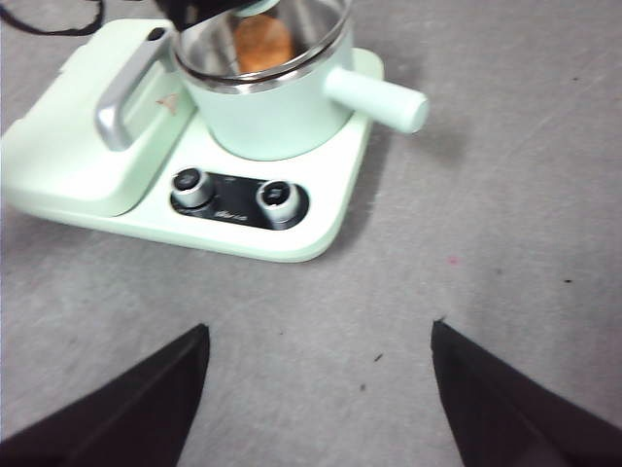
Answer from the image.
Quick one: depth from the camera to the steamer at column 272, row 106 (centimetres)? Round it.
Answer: 36 cm.
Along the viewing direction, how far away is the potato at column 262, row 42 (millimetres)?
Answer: 371 mm.
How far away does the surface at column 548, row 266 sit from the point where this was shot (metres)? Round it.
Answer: 0.37 m.
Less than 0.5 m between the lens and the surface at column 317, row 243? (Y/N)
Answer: Y.
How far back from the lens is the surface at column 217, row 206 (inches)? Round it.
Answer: 15 in.
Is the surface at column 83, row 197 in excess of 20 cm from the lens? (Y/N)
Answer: Y.
